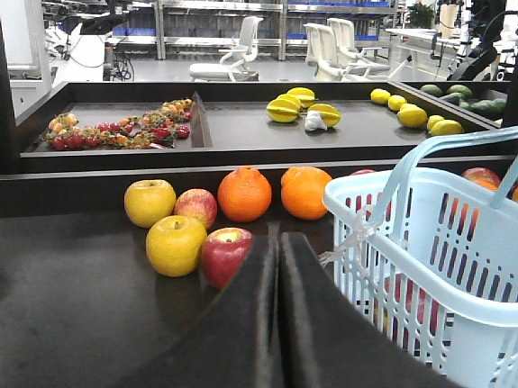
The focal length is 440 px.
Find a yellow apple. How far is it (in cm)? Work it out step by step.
Position in the image: (149, 198)
Opposite edges: (124, 203), (175, 203)
Span in pixels = 175 − 124 = 51 px
True span ≈ 7.8 cm
Depth = focal length × true span ÷ span in pixels = 440 × 7.8 ÷ 51 = 67.3 cm
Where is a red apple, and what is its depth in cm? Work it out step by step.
Position in the image: (225, 248)
Opposite edges: (206, 278), (238, 228)
Span in pixels = √((238 − 206)² + (278 − 228)²) = 59 px
True span ≈ 7.6 cm
Depth = focal length × true span ÷ span in pixels = 440 × 7.6 ÷ 59 = 56.7 cm
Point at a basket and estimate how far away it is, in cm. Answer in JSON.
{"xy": [461, 273], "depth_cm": 59.8}
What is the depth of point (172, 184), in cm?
78.9
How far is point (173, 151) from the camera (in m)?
0.885
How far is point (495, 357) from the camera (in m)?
0.368
